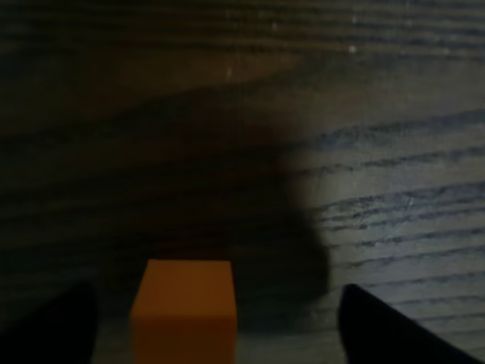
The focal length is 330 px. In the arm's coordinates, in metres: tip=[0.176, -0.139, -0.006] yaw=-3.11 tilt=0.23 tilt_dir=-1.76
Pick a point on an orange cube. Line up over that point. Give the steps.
Orange cube: at (183, 305)
Going straight down, the gripper lands at: (215, 303)
Offset right in the picture ≈ -0.009 m
Offset up in the picture ≈ 0.012 m
Picture right, in the arm's axes = (cos(yaw), sin(yaw)) = (cos(-3.11), sin(-3.11)) = (-1.000, -0.032)
Picture up, in the arm's axes = (-sin(yaw), cos(yaw)) = (0.032, -1.000)
Move = offset right * picture right + offset up * picture up = -0.009 * (-1.000, -0.032) + 0.012 * (0.032, -1.000) = (0.009, -0.012) m
New position = tip + move = (0.176, -0.139) + (0.009, -0.012) = (0.185, -0.151) m
Distance to move = sqrt(0.009^2 + (-0.012)^2) = 0.015 m
Lined up before moving (within 0.02 m)? 0.015 < 0.02, so yes
